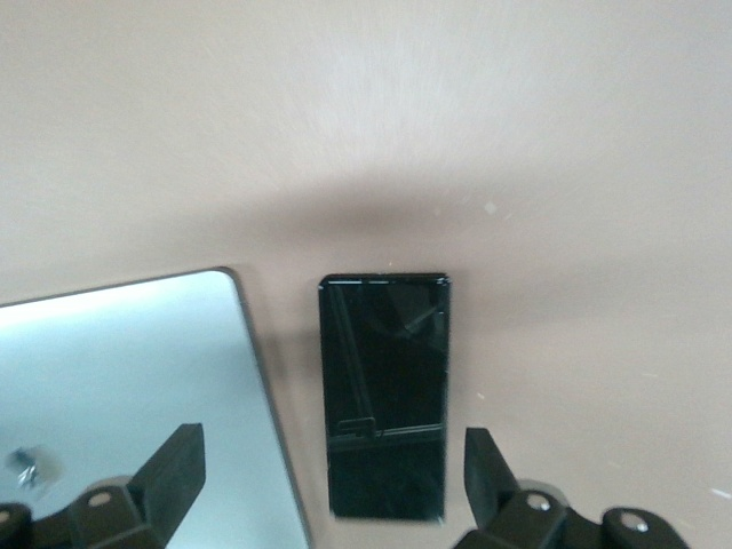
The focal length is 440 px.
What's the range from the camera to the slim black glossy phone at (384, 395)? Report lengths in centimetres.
24.9 cm
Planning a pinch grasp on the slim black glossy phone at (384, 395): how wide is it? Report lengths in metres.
0.069 m
